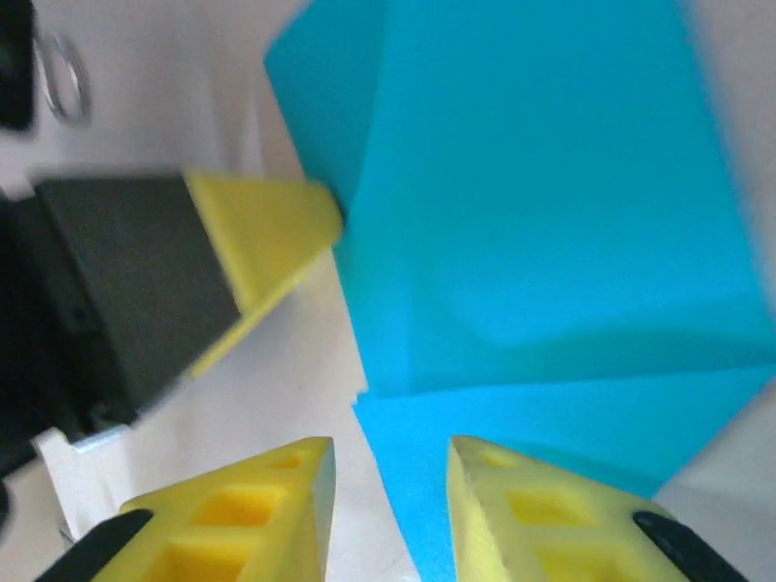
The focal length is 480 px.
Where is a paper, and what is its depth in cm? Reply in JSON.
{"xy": [546, 218], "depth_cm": 9.7}
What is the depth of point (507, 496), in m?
0.07
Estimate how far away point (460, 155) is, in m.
0.11
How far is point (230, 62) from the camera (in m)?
0.15
